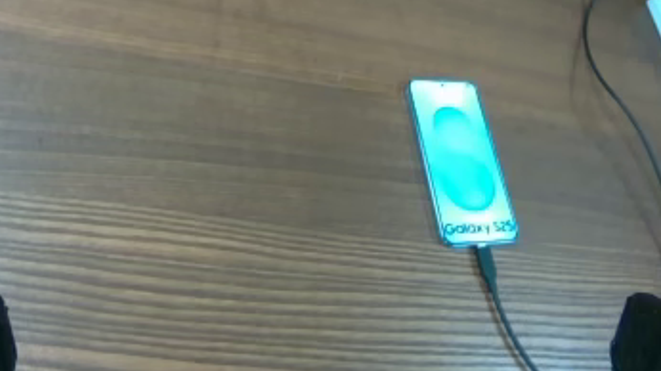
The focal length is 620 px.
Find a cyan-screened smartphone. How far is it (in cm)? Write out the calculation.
Pixel: (476, 222)
Endpoints: (446, 81), (481, 244)
Size in the image = √((481 − 446)² + (244 − 81)²) = 167 px
Actual size ≈ 14.2 cm
Distance = focal length × actual size ÷ size in the image = 620 × 14.2 ÷ 167 = 52.7 cm
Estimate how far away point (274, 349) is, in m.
0.395
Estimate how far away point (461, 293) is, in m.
0.460
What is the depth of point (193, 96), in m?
0.459
